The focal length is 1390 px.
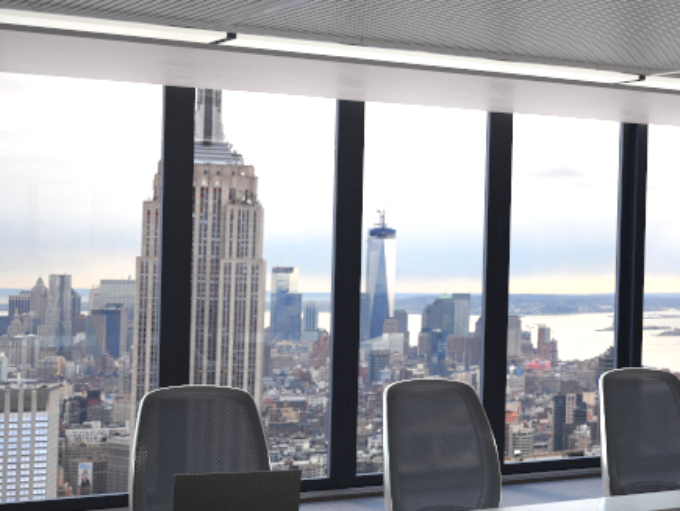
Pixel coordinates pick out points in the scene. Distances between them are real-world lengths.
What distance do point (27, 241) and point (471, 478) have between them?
3812 millimetres

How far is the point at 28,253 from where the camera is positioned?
26.6 feet

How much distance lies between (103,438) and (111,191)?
1.45m

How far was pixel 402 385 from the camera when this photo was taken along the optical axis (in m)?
5.21

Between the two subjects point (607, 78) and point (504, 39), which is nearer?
point (504, 39)

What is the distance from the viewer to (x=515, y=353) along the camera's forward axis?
9.59 m

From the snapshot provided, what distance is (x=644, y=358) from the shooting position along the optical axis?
32.9 ft

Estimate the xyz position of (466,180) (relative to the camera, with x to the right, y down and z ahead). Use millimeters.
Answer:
(861, -510, 9377)

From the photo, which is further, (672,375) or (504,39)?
(672,375)

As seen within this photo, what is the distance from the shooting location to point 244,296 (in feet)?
28.5

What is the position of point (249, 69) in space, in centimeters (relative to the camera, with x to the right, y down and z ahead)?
(-46, -96, 722)

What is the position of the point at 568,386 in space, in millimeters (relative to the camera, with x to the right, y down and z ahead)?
(1630, 939, 9805)

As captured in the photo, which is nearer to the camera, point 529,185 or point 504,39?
point 504,39

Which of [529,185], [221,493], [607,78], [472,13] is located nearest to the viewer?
[472,13]

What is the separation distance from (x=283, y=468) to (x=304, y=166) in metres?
1.91

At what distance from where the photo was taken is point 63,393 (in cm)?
821

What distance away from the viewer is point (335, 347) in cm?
896

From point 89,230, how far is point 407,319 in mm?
2195

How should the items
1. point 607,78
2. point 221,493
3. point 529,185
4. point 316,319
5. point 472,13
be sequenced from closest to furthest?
point 472,13, point 221,493, point 607,78, point 316,319, point 529,185

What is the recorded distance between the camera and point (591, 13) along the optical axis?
11.8 feet

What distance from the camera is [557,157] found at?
382 inches

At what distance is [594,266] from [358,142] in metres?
2.09

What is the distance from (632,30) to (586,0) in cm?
50
